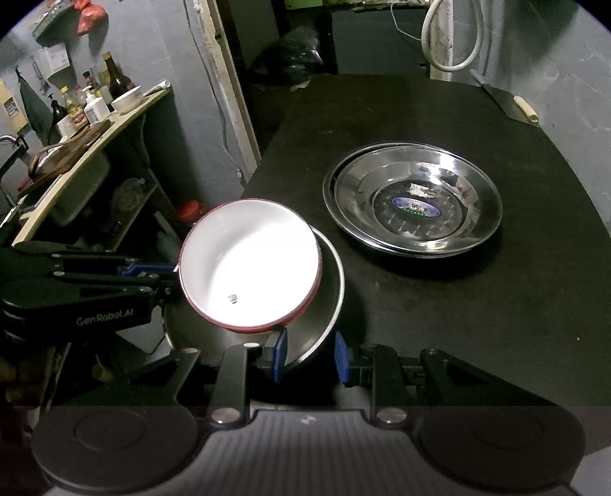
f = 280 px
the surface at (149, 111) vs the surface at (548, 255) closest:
the surface at (548, 255)
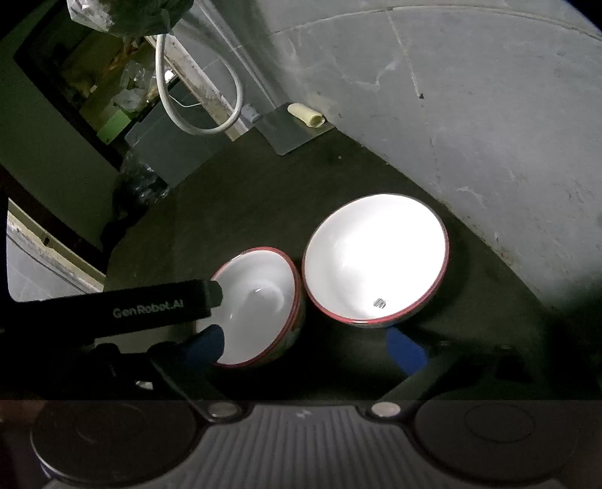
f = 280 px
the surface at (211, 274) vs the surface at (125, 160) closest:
the surface at (211, 274)
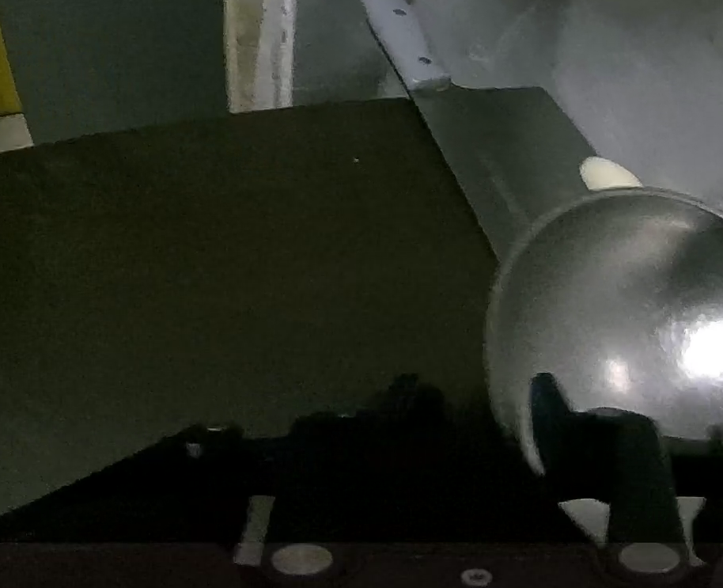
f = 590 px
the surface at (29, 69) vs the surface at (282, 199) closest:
the surface at (282, 199)
